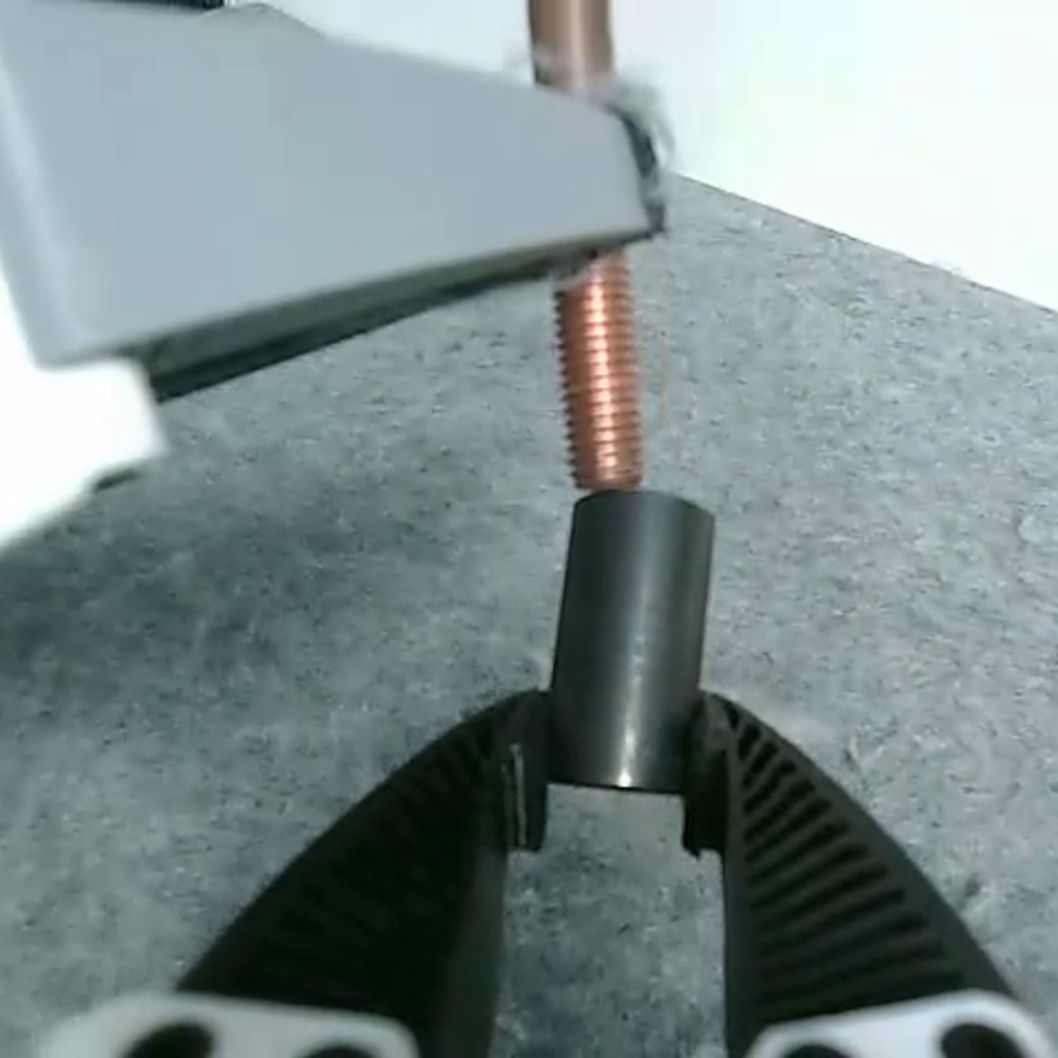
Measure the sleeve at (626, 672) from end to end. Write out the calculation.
True span ≈ 3.7 cm
Edge pixels: (615, 788), (645, 489)
Span in the image = sqrt((645 - 615)^2 + (788 - 489)^2) = 301 px
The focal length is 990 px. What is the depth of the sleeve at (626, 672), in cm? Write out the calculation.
Depth = focal length * true span / span in the image = 990 * 3.7 / 301 = 12.2 cm
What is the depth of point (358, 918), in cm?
8.6
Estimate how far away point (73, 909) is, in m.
0.20
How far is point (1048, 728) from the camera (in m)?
0.25
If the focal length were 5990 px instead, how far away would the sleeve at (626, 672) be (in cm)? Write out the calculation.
Depth = focal length * true span / span in the image = 5990 * 3.7 / 301 = 73.6 cm
